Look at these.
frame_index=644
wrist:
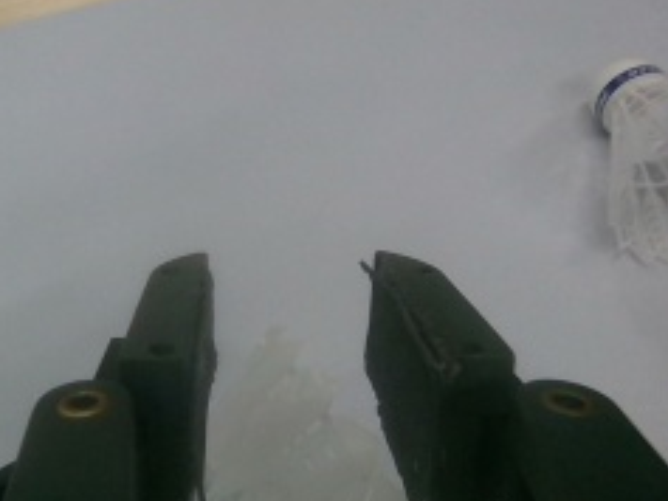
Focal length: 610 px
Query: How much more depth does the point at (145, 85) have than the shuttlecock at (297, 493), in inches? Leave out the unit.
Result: 2.9
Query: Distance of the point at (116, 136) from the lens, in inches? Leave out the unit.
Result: 8.3
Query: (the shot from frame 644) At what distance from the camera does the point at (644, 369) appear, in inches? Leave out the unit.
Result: 7.9
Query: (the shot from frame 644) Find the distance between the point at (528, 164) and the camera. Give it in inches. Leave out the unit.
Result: 9.6
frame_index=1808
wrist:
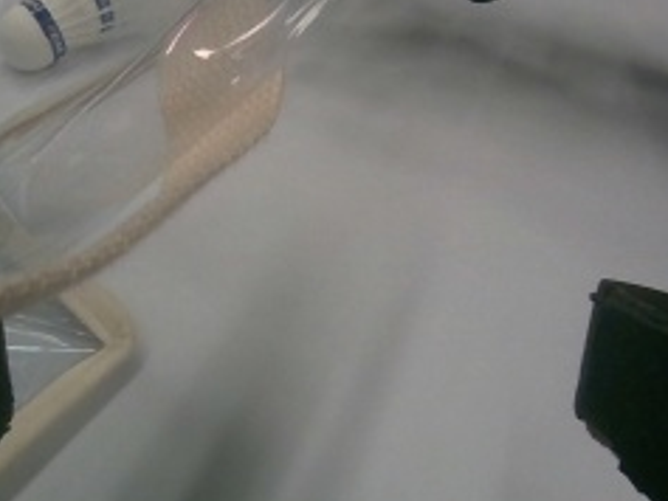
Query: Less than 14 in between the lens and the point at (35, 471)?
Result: Yes
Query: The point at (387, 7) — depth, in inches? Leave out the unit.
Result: 14.4
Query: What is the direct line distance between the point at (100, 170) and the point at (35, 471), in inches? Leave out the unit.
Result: 4.5
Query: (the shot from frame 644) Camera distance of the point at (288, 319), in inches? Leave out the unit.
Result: 7.3
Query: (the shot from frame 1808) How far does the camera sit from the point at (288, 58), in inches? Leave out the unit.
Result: 11.8
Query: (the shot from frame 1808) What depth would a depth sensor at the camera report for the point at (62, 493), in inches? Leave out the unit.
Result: 5.4
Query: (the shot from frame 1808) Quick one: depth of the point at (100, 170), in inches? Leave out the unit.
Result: 8.5
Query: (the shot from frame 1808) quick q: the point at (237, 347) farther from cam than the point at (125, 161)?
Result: No
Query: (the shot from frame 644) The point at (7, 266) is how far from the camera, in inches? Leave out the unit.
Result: 6.8
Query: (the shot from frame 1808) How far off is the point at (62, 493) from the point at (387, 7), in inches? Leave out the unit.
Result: 12.5
